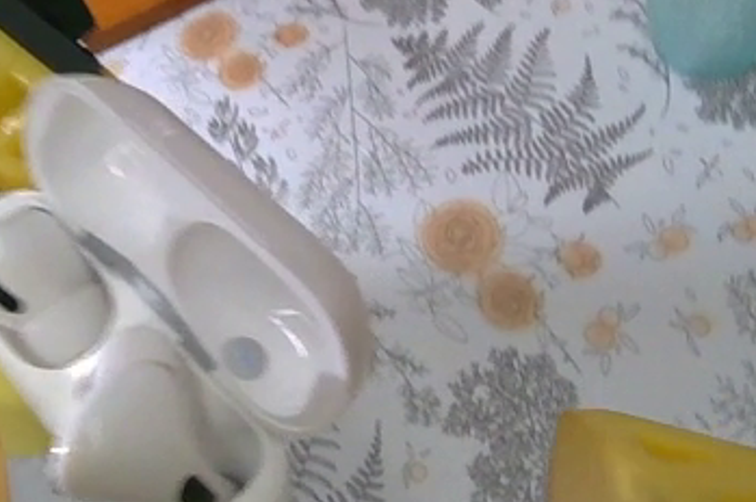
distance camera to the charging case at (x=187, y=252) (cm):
11
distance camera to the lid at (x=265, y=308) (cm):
10
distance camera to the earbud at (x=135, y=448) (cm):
11
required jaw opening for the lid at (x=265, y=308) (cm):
2
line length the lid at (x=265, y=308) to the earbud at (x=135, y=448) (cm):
3
